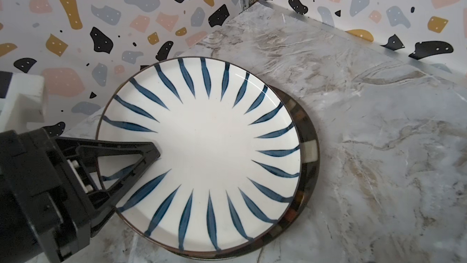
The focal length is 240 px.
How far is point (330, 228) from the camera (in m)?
0.238
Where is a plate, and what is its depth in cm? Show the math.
Pixel: (209, 198)
Edge pixels: (153, 65), (249, 249)
Apparent size = √((249 − 153)² + (249 − 65)²) = 208 px
True size ≈ 20.1 cm
Depth = focal length × true size / apparent size = 240 × 20.1 / 208 = 23.2 cm
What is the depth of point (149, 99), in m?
0.251
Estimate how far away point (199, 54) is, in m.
0.433
